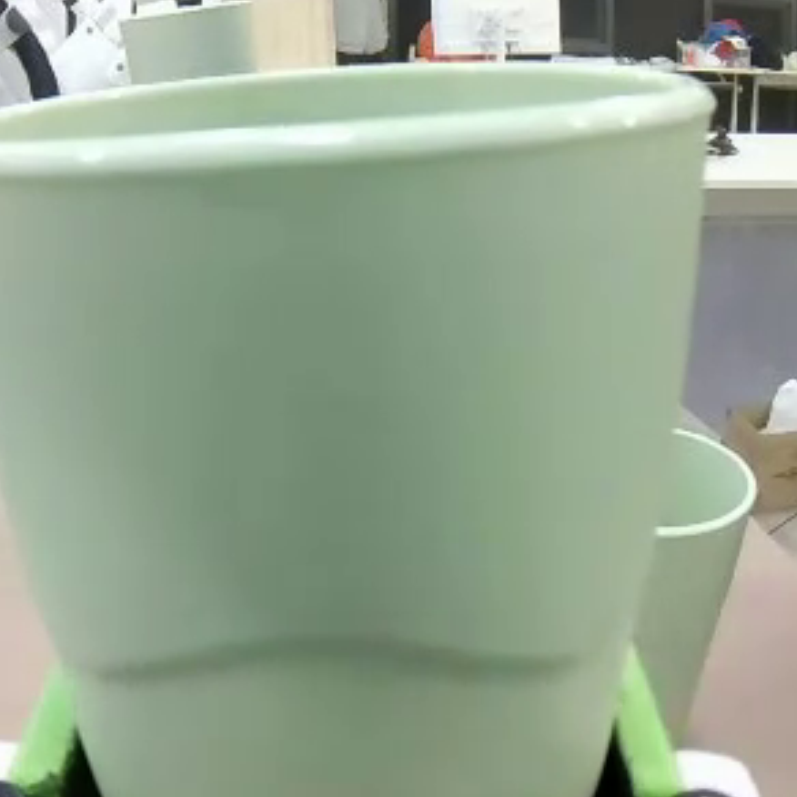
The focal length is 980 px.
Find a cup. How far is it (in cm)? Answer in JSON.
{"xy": [323, 345], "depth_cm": 6.9}
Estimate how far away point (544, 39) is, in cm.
487.5
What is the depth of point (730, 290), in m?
3.940
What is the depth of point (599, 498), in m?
0.082
